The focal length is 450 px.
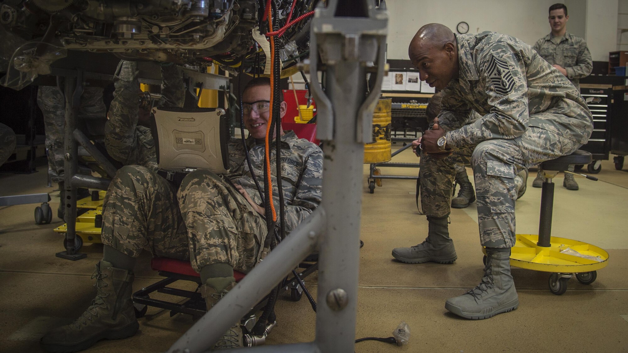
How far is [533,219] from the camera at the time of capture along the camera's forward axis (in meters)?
3.27

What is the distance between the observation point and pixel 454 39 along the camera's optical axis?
2016mm

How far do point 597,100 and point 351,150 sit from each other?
18.2 feet

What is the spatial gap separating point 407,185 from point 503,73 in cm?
276

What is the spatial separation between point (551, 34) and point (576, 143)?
3.06 meters

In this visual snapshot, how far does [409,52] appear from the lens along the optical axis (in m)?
2.10

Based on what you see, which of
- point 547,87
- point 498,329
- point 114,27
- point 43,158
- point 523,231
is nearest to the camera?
point 114,27

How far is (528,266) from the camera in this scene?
1.98 meters

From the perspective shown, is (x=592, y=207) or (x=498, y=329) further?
(x=592, y=207)

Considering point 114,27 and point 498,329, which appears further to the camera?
point 498,329

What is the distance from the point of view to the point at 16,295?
184 cm

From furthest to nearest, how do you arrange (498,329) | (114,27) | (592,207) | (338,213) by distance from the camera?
(592,207)
(498,329)
(114,27)
(338,213)

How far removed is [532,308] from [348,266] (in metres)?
1.30

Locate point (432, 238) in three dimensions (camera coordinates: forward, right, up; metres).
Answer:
(2.39, 0.63, -0.33)

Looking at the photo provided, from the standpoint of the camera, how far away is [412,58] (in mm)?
2086

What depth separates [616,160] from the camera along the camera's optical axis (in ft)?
18.6

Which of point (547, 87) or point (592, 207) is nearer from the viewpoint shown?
point (547, 87)

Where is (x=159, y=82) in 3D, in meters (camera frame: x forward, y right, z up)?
(2.57, -0.88, 0.53)

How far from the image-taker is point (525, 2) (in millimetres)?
8930

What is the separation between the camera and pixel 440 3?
354 inches

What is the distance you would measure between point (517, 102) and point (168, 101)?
5.59 feet

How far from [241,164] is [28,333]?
0.97 metres

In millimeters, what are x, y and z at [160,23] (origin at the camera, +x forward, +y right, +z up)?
(1256, -426, 425)
